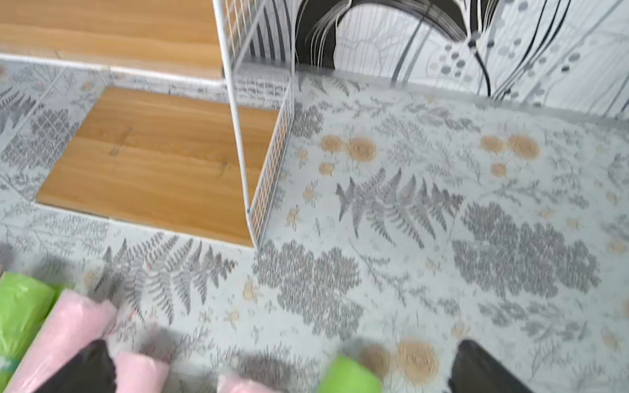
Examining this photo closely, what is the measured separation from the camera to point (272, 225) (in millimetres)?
431

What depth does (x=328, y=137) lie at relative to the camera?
0.491 meters

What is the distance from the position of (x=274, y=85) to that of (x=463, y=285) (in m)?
0.350

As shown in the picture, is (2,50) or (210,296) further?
(210,296)

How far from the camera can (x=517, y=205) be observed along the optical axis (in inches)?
18.06

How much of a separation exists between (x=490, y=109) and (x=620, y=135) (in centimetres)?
16.4

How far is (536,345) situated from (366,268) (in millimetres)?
173

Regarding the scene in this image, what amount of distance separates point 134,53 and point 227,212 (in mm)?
240

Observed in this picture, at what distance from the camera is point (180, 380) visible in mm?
357

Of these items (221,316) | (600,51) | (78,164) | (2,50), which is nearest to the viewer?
(2,50)

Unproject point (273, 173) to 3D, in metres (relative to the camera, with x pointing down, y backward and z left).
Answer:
(-0.028, -0.442, 0.054)

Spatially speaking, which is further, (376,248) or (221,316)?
(376,248)

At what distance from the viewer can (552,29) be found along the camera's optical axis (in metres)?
0.462

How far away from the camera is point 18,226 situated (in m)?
0.413

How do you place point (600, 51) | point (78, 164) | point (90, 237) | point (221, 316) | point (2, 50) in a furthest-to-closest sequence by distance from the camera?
1. point (600, 51)
2. point (78, 164)
3. point (90, 237)
4. point (221, 316)
5. point (2, 50)

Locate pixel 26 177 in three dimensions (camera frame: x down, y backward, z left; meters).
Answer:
(-0.023, -0.442, 0.387)

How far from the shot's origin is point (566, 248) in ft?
1.438

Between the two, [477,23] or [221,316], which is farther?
[477,23]

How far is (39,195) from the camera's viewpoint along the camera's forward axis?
0.420 metres

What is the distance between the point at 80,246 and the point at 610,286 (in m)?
0.592

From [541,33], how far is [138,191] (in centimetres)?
54.8

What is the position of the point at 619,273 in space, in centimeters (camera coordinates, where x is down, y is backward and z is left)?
(7.4, -42.9, -32.7)

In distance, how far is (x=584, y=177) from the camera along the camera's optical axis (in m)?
0.482
